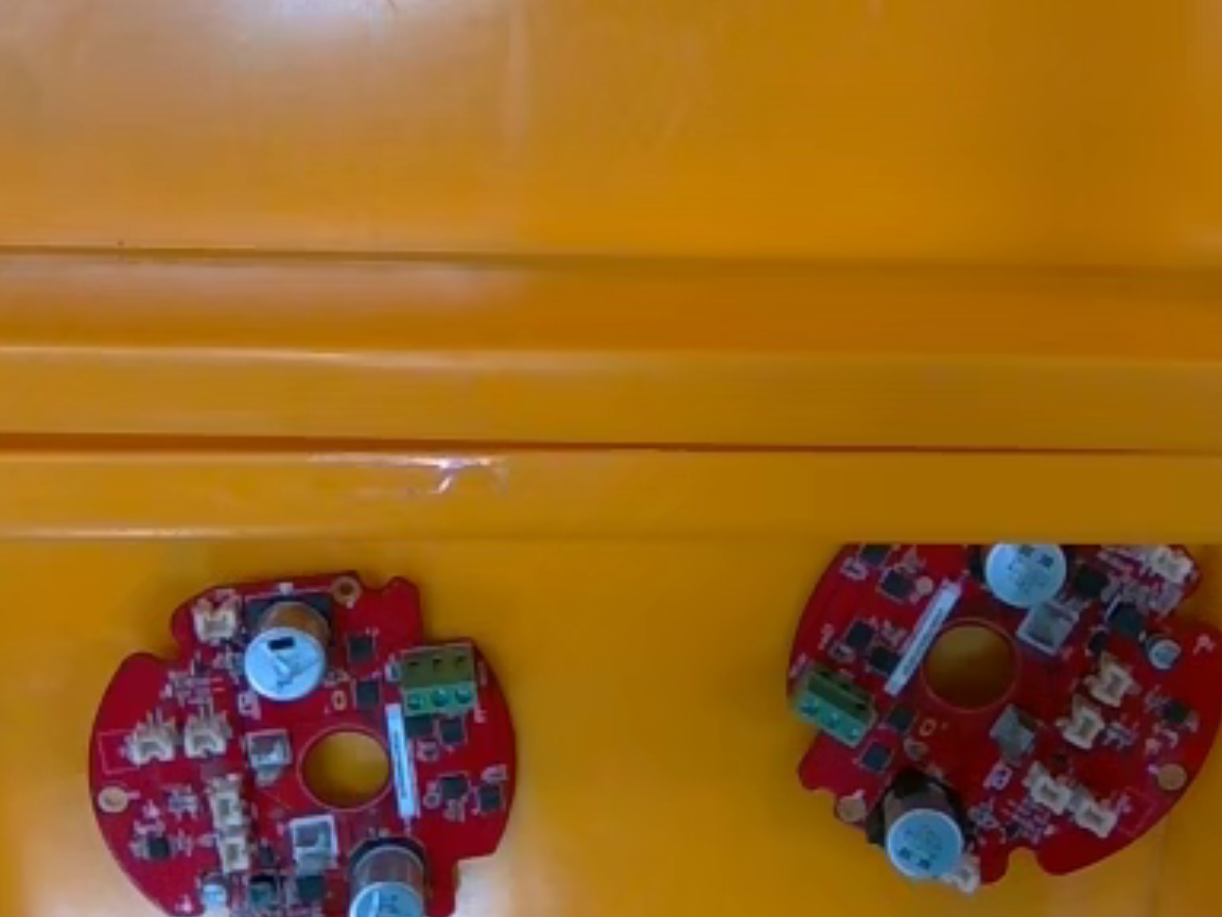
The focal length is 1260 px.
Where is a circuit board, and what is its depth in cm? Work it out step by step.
Location: (230, 768)
Endpoints: (90, 785), (514, 743)
Span in pixels = √((514 − 90)² + (785 − 743)²) = 426 px
Real span ≈ 9.4 cm
Depth = focal length × real span / span in pixels = 1260 × 9.4 / 426 = 27.8 cm
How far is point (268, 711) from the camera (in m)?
0.273
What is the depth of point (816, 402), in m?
0.198
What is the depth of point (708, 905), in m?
0.299
